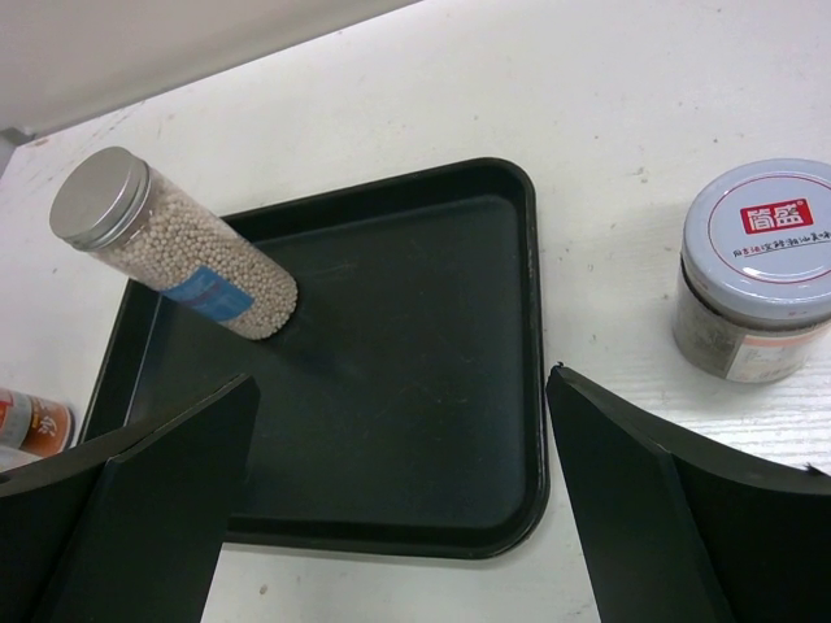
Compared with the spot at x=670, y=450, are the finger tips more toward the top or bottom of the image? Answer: Top
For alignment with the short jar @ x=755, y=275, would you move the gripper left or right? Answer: Right
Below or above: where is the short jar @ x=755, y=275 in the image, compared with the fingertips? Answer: Above
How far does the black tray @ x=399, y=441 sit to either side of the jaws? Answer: 0.6 centimetres to the left
